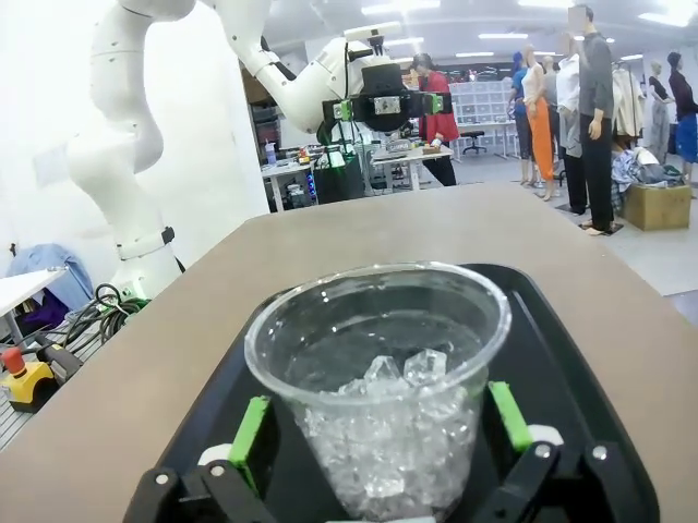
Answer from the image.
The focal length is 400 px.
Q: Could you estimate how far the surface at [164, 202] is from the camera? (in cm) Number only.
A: 171.0
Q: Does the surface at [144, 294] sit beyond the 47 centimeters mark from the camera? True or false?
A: True
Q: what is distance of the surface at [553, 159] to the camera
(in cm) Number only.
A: 360.7
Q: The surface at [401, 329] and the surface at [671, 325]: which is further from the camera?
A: surface at [671, 325]
